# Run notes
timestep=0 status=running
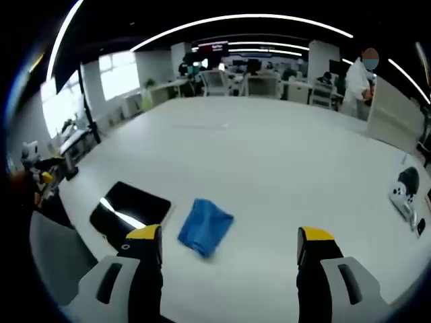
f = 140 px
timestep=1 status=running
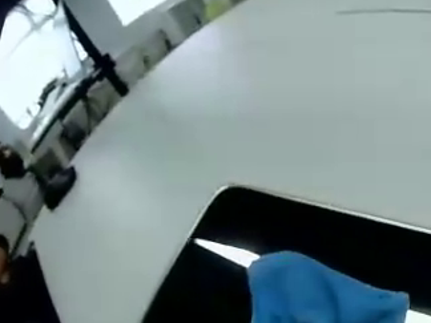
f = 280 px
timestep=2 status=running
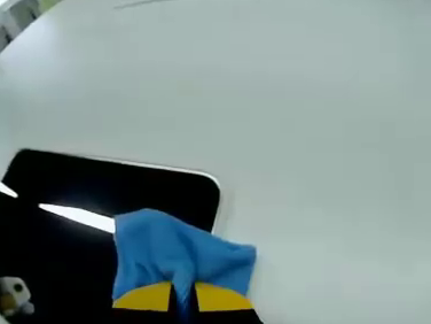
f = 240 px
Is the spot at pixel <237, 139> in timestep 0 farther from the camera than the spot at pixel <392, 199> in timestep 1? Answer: yes
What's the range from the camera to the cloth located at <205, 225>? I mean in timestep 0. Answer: ~21.3 centimeters
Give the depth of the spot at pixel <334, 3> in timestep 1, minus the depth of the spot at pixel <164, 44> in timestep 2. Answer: 17.9 centimeters
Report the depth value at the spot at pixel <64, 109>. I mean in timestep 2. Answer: ~23.2 centimeters
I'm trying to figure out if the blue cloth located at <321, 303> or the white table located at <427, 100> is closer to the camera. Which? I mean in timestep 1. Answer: the blue cloth
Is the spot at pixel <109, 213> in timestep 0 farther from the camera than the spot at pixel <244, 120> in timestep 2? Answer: yes
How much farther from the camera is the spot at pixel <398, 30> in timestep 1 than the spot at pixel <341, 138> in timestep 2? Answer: 10.3 centimeters
